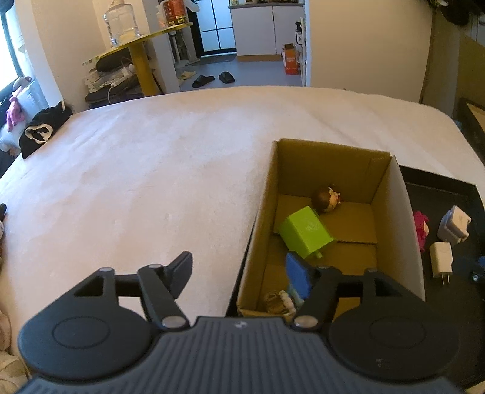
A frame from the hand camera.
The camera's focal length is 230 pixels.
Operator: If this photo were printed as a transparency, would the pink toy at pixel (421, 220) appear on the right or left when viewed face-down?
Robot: left
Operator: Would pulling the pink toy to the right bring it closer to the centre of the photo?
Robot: no
